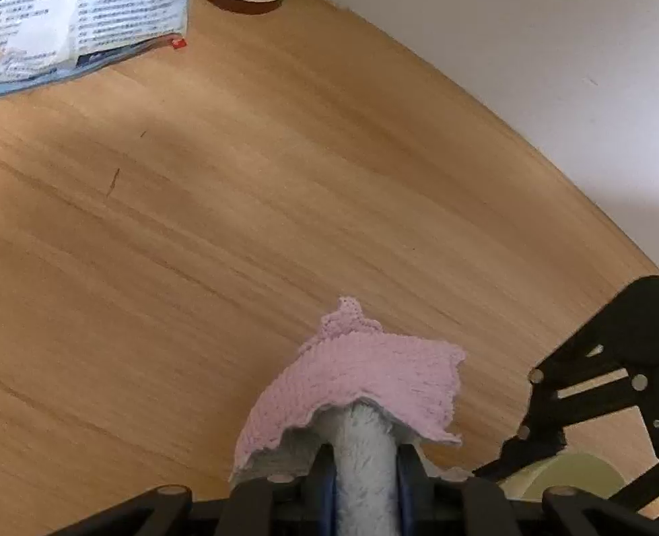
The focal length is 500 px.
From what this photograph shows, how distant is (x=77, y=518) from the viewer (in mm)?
167

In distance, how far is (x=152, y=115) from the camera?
0.811 ft

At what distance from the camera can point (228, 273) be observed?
0.235m

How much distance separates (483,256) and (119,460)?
0.787 ft

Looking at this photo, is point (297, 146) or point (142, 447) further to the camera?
point (297, 146)

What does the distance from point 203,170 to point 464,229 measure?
163 millimetres

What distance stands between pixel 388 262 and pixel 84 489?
190 millimetres

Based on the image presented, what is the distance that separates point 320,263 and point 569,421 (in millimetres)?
142

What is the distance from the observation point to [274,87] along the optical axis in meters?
0.289

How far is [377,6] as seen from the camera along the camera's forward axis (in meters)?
0.338

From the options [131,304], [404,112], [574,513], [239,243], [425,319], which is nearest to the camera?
[574,513]

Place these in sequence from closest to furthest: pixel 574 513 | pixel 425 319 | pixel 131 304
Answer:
pixel 574 513
pixel 131 304
pixel 425 319

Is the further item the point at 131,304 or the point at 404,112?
the point at 404,112

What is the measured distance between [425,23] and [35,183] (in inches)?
10.96

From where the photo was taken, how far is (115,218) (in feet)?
0.722

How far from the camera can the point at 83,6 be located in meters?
0.200

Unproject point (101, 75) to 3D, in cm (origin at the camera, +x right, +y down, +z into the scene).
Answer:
(-12.5, -10.7, 24.2)

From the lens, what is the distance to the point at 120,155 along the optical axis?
0.232m

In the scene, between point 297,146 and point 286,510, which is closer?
point 286,510

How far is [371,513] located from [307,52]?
0.290 m

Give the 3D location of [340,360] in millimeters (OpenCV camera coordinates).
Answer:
(3, 25, 137)

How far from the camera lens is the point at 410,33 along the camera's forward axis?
0.348 metres

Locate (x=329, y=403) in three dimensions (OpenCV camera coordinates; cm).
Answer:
(0.0, 3.3, 12.3)
